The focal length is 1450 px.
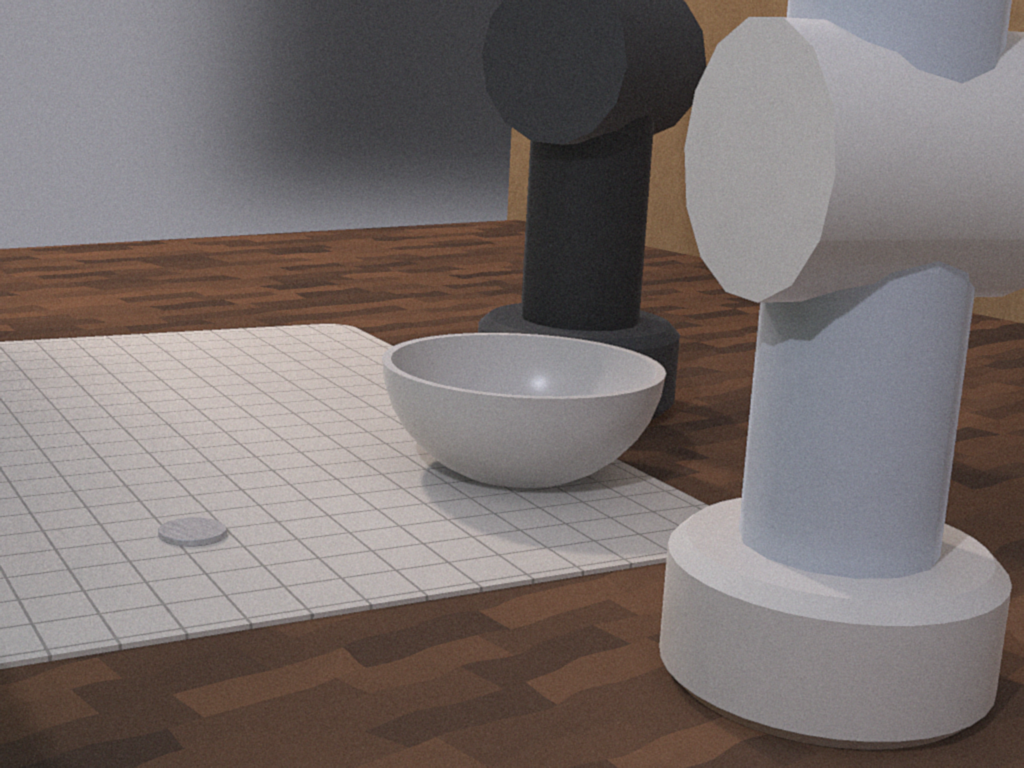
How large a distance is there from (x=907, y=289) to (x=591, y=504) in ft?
0.597

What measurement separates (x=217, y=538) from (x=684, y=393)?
26.8 centimetres

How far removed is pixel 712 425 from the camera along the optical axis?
1.904ft

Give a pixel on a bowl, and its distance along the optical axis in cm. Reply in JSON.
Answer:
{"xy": [521, 423], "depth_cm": 45.2}

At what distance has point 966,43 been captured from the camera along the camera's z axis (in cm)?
29.8

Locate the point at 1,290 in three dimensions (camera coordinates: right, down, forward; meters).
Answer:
(-0.271, -0.050, 0.771)

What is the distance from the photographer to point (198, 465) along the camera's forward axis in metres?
0.489

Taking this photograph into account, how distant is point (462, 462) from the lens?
1.545 ft

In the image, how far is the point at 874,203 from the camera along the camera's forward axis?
29.2 centimetres

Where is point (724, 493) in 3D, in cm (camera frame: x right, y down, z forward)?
(7.2, 3.7, 49.4)

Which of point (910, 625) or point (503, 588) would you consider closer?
point (910, 625)

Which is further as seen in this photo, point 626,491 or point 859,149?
point 626,491

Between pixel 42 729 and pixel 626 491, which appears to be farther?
pixel 626 491

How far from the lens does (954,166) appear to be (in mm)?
296

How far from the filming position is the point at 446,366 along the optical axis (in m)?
0.530

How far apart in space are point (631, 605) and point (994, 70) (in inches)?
6.63

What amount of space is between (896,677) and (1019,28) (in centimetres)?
60.6

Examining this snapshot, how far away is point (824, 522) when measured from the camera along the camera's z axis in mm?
323
